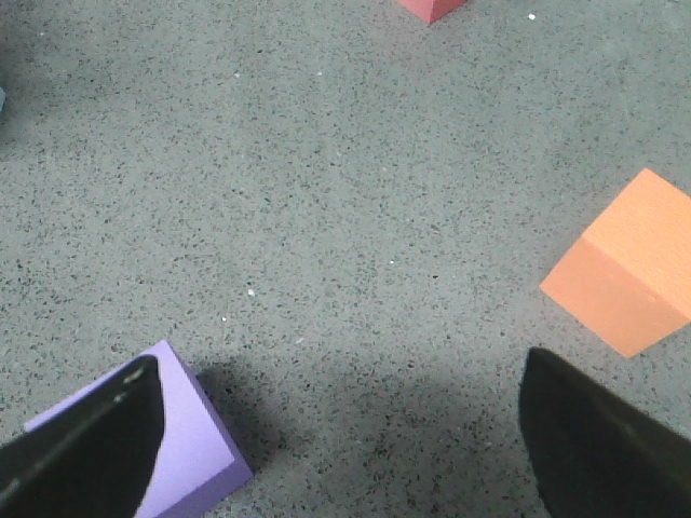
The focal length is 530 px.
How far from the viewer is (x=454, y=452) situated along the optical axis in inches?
10.55

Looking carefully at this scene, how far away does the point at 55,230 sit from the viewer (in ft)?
1.04

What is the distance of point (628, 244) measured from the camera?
25.7 centimetres

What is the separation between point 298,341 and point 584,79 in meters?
0.28

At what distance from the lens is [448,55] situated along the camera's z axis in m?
0.40

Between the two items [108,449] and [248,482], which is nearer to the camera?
[108,449]

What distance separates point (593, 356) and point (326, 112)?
0.23 metres

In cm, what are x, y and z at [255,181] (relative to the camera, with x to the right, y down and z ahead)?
(-5.5, -4.1, 33.9)

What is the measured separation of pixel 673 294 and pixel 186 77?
0.33 m

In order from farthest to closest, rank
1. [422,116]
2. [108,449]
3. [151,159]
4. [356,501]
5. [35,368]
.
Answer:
[422,116] > [151,159] > [35,368] > [356,501] > [108,449]

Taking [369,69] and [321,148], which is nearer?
[321,148]

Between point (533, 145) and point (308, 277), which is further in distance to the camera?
point (533, 145)

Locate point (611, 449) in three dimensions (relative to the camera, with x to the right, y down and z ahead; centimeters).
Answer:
(4.2, 3.1, 8.3)

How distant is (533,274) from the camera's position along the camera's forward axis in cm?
31.6

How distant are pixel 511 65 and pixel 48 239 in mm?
335

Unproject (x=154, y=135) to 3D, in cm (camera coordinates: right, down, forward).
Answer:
(-12.4, -7.3, 35.3)

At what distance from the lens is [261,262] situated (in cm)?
31.2

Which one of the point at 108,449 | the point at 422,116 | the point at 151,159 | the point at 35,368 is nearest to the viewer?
the point at 108,449

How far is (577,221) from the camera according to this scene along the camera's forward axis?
33.4 cm

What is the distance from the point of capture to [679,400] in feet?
0.93

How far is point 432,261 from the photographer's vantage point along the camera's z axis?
0.32 metres

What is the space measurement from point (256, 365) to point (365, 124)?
17.8 centimetres

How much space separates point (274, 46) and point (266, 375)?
0.24m
